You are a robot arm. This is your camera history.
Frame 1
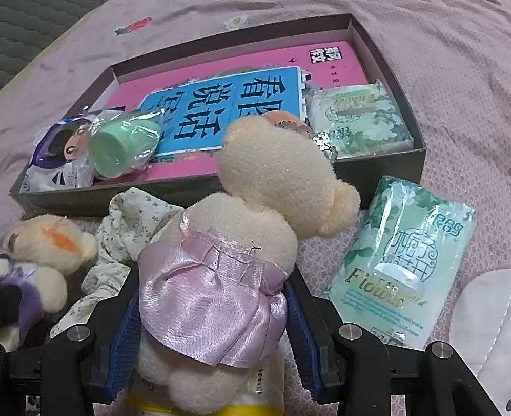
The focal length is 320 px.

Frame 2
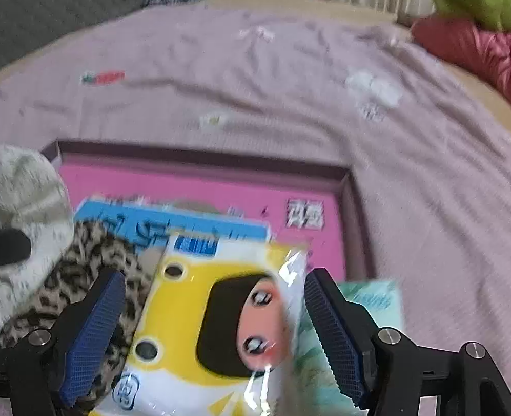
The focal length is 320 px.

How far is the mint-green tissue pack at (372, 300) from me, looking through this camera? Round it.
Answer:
approximately 14 cm
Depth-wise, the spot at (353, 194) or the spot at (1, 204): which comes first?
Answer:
the spot at (1, 204)
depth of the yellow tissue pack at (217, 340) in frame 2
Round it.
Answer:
approximately 12 cm
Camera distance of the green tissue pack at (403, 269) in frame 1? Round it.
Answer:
approximately 12 cm
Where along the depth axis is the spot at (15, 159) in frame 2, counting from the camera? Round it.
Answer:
approximately 13 cm
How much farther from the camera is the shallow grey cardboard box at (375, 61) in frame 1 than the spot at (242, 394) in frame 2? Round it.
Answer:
12 cm
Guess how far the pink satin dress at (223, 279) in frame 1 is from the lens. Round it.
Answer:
approximately 9 cm
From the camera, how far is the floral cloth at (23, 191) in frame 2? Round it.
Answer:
approximately 13 cm
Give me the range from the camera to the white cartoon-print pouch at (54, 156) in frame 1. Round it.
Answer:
approximately 21 cm
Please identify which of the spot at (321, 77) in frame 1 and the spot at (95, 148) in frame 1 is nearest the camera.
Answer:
the spot at (95, 148) in frame 1
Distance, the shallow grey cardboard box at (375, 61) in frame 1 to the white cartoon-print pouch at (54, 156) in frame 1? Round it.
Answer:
approximately 26 cm
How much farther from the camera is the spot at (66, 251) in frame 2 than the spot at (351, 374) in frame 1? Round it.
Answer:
7 cm
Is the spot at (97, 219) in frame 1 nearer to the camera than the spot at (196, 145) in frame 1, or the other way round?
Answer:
the spot at (97, 219) in frame 1
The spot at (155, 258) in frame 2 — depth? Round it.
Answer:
approximately 16 cm
